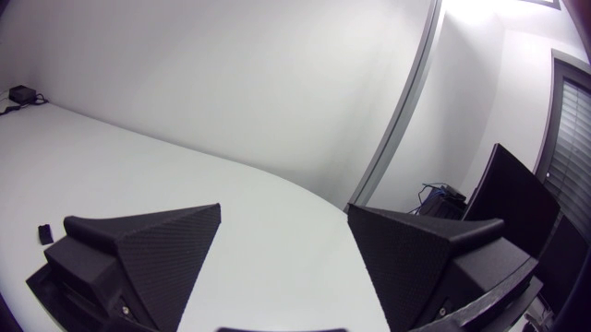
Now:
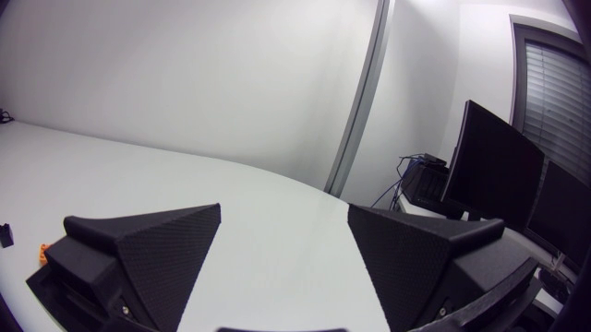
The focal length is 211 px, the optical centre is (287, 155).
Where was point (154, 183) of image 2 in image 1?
[187, 194]
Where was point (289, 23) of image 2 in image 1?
[330, 42]
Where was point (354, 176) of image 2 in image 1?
[376, 196]
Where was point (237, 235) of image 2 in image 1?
[256, 254]
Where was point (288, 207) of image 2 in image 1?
[306, 228]
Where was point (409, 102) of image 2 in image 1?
[441, 129]
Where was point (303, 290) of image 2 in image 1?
[302, 311]
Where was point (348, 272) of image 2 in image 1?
[344, 299]
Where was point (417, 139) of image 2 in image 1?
[443, 170]
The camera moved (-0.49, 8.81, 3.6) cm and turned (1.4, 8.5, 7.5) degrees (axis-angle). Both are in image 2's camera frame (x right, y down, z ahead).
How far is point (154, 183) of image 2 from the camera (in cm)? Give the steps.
Same point in image 1: (187, 194)
Lens distortion: too large to triangulate
Depth ≈ 44.1 cm
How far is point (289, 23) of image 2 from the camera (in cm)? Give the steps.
Same point in image 1: (330, 42)
Lens distortion: too large to triangulate
Depth ≈ 71.3 cm
